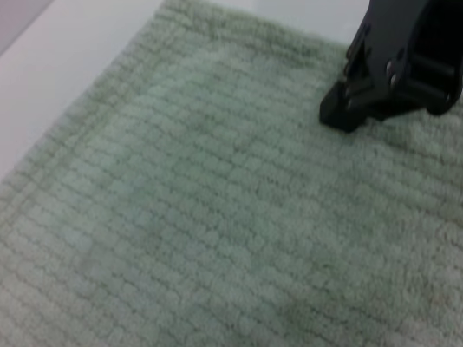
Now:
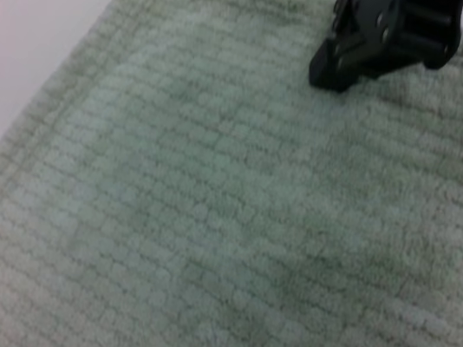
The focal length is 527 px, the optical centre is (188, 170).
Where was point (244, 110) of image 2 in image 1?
[256, 145]
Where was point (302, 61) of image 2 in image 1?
[313, 101]
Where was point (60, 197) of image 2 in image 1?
[75, 217]
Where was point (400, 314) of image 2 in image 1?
out of view
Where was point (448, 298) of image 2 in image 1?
[445, 335]
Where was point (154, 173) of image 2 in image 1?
[168, 199]
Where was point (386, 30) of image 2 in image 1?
[393, 76]
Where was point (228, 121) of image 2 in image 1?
[241, 154]
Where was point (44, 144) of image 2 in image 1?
[63, 165]
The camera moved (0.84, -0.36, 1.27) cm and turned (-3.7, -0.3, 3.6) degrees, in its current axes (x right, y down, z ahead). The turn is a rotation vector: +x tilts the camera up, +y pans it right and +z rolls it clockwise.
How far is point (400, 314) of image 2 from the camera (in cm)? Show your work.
Same point in image 1: out of view, so can't triangulate
Depth by eye ~ 20.4 cm
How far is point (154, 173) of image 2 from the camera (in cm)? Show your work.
Same point in image 1: (168, 199)
Lens distortion: small
With the camera's turn undone = (168, 199) rotated by (3.7, 0.3, -3.6) degrees = (172, 166)
Shift in x = 172 - 154 = 18 px
Pixels from centre = 172 - 188 = -16 px
Depth = (focal length * move right - pixels from centre * move ahead) / shift = (527 * 0.84 - (-16) * 1.27) / 18 = (442.68 - (-20.32)) / 18 = 463 / 18 = 25.7 cm
